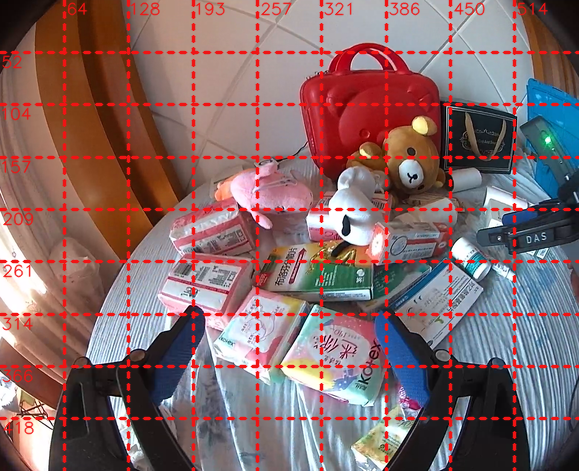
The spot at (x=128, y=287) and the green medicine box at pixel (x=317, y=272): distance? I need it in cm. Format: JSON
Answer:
{"estimate_cm": 37.9}
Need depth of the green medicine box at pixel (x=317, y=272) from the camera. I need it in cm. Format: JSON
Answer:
{"estimate_cm": 25.2}
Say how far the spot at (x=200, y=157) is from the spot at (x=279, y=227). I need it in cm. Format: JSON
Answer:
{"estimate_cm": 47.9}
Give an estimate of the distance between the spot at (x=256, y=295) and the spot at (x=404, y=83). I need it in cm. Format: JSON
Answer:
{"estimate_cm": 44.4}
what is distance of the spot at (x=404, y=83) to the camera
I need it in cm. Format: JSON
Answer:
{"estimate_cm": 31.4}
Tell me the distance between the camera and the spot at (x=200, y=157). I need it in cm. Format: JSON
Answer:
{"estimate_cm": 67.5}
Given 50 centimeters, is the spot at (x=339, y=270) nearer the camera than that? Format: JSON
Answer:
{"estimate": true}
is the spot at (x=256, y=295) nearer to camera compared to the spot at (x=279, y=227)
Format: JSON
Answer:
{"estimate": true}
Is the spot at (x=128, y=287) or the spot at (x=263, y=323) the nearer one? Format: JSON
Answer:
{"estimate": "spot at (x=263, y=323)"}
